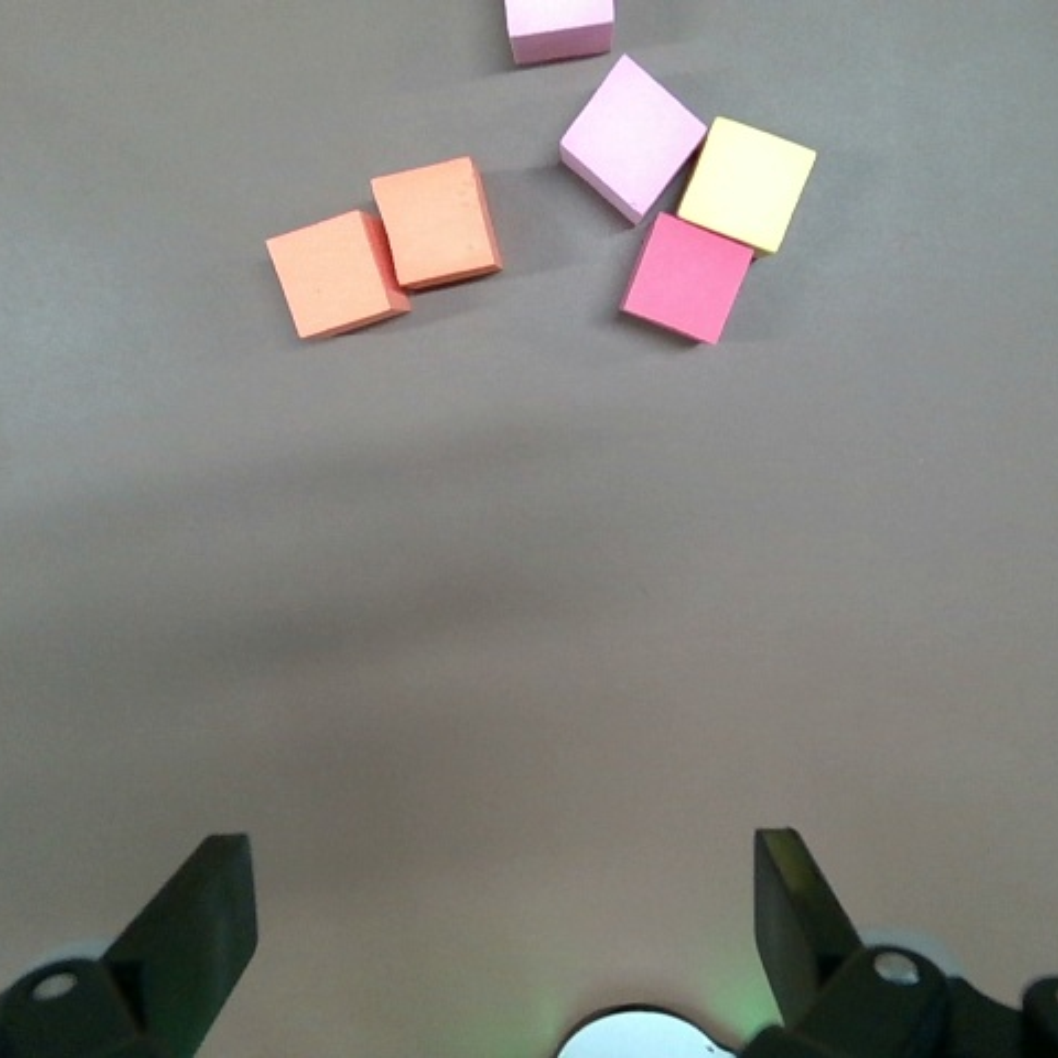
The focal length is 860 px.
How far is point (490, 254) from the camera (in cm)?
50.3
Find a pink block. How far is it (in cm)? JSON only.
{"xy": [693, 270], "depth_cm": 50.3}
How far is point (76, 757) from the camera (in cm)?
65.7
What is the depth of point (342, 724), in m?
0.64
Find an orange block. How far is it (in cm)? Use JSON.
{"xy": [333, 270], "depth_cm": 50.7}
